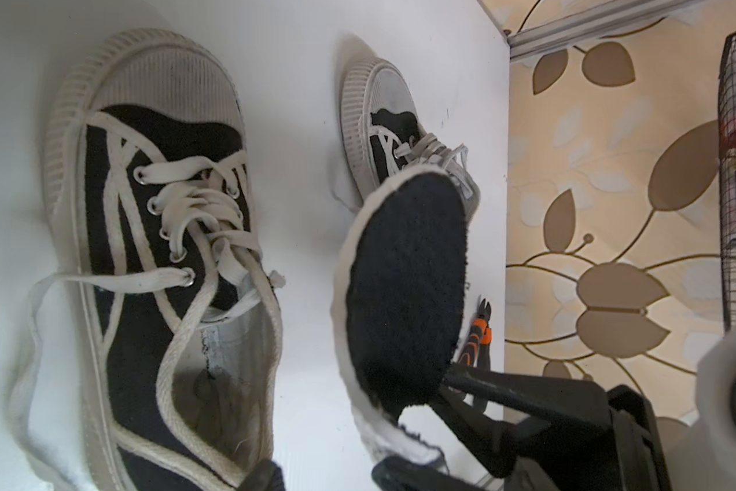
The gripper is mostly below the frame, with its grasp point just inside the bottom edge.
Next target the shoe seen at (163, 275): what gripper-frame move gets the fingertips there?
Left: 10.5 cm, up: 0.5 cm, forward: 9.0 cm.
